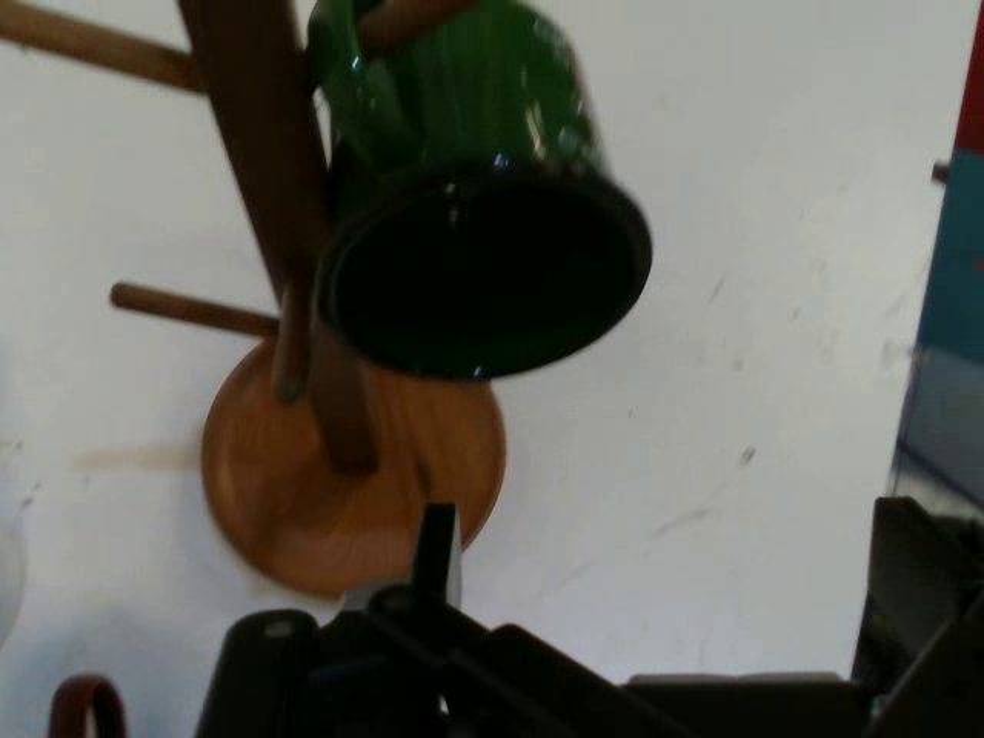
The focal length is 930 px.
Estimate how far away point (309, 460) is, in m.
0.464
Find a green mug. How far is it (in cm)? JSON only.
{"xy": [486, 254], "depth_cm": 27.4}
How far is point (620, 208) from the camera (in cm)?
23.4
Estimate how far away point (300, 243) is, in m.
0.266
